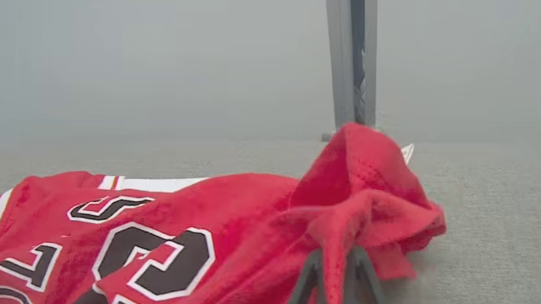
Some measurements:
more remote of the spot at (183, 275) and the spot at (278, 78): the spot at (278, 78)
the spot at (479, 109) depth beyond the spot at (95, 201): 34.5 cm
farther-by the spot at (220, 121) vs the spot at (281, 158): 35.1 cm
the spot at (39, 257) distance to camera: 24.5 cm
3D distance between the spot at (220, 121) and the spot at (281, 158): 36.9 cm
spatial distance the spot at (479, 109) to the spot at (183, 275): 58.1 cm
